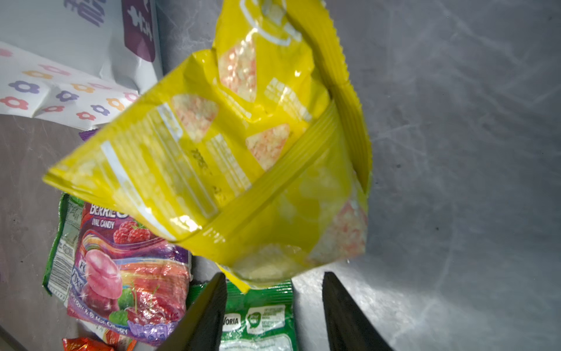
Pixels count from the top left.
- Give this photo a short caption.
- Snack packets on a grey surface
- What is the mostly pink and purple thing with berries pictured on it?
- A candy packet
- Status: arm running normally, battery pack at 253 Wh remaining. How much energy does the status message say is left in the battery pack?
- The battery pack has 253 Wh remaining.
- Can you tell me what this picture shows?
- A shiny yellow packet is above dark gripper fingers, with colourful candy and snack packets and a white flower-patterned item on a grey surface.
- Lateral shift needed to align the end effector with the green pouch at <258, 319>? Use a full sentence.
- The lateral move that lines the hand up with the green pouch at <258, 319> is 9 mm to the left.
